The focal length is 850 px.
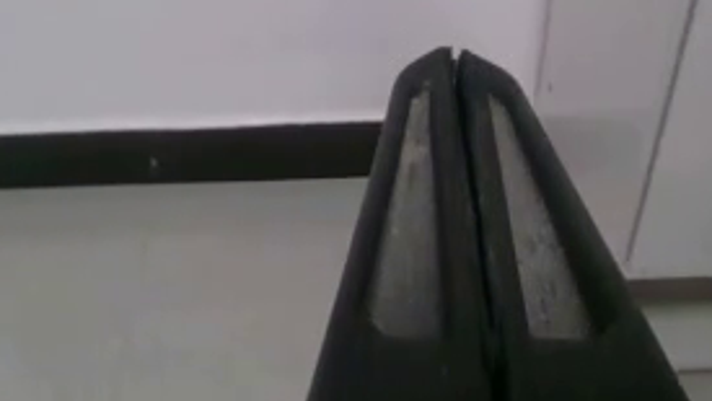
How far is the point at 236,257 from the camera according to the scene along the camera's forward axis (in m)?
0.874

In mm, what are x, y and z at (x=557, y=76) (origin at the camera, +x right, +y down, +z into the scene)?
(195, -121, 797)

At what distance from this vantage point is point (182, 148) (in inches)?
35.28

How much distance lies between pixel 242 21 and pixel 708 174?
45.1 centimetres

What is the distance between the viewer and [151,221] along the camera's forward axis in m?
0.903

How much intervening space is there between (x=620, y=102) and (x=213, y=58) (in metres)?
0.409

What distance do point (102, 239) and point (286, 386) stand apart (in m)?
0.260

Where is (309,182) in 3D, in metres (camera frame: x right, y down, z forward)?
(-0.052, -0.022, 0.935)

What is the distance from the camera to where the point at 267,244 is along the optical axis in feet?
2.904

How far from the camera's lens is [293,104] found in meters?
0.880

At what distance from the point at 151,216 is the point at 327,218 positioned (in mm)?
188

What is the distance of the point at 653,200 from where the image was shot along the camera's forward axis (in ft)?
2.024

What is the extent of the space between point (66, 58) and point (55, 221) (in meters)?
0.181

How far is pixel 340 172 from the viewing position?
0.928 meters

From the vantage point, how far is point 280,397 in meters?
0.780

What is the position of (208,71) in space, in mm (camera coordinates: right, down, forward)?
(-150, -133, 848)

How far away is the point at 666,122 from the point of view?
1.841ft
